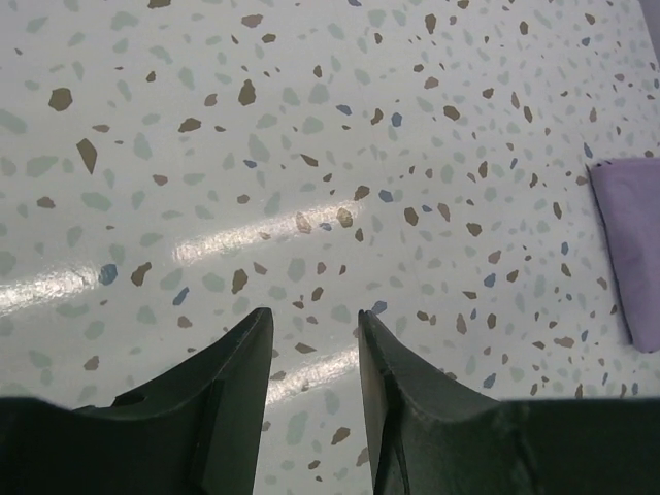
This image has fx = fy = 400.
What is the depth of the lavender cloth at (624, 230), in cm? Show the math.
Real size ≈ 19.8 cm
Opposite edges: (624, 159), (624, 318)
Size in the image = 318 − 159 = 159 px
Depth = focal length × real size ÷ size in the image = 400 × 19.8 ÷ 159 = 49.8 cm
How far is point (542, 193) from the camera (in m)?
0.47
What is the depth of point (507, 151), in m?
0.46
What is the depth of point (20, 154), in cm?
28.2
